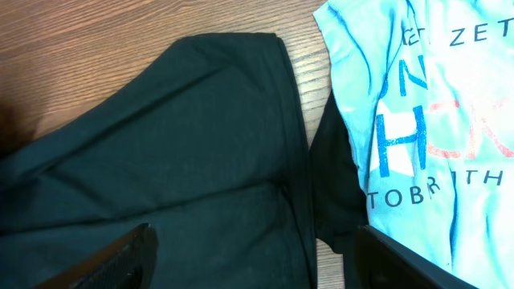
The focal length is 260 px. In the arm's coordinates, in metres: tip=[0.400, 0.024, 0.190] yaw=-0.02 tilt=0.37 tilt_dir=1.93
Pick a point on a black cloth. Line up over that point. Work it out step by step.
Black cloth: pixel (340, 197)
Going straight down, the gripper lands at: (280, 161)
Offset right in the picture ≈ 0.062 m
Offset up in the picture ≈ -0.032 m
Picture right, in the arm's axes = (cos(yaw), sin(yaw)) = (cos(-0.02), sin(-0.02)) = (1.000, -0.020)
Picture up, in the arm's axes = (-sin(yaw), cos(yaw)) = (0.020, 1.000)
Move = offset right · picture right + offset up · picture up = 0.062 · (1.000, -0.020) + (-0.032) · (0.020, 1.000) = (0.061, -0.033) m
Target = tip + move = (0.400, 0.024) + (0.061, -0.033) = (0.461, -0.009) m
Distance to move = √(0.061² + (-0.033)²) = 0.069 m
Lined up before moving (within 0.02 m)? 0.069 ≥ 0.02, so no
